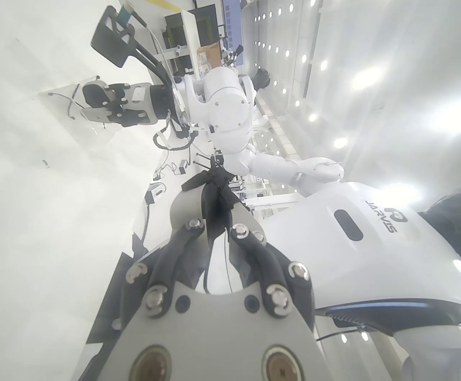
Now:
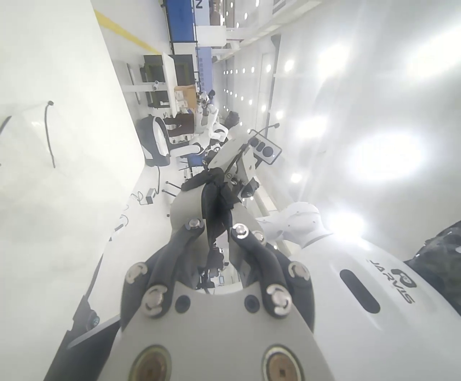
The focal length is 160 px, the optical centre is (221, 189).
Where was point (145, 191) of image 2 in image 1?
[178, 162]
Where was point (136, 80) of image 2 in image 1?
[160, 47]
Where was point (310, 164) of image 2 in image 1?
[358, 125]
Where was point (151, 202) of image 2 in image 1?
[184, 172]
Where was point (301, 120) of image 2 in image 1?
[352, 68]
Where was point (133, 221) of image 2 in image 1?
[169, 189]
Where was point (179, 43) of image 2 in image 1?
out of view
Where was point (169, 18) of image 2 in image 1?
out of view
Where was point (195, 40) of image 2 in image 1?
out of view
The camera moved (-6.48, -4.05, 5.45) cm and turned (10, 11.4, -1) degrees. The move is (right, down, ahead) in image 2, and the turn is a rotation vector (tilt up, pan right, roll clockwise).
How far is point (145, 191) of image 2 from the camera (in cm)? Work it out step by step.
Same point in image 1: (178, 162)
Lens distortion: small
Corrected for the turn = (178, 162) rotated by (-10, -11.4, 1) degrees = (143, 188)
Parallax in y = 188 − 191 = -3 px, too small to triangulate
Depth ≈ 243.0 cm
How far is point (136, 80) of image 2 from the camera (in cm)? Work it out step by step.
Same point in image 1: (160, 47)
Lens distortion: small
Corrected for the turn = (160, 47) rotated by (-10, -11.4, 1) degrees = (133, 79)
Parallax in x = 133 − 136 = -3 px, too small to triangulate
Depth ≈ 246.6 cm
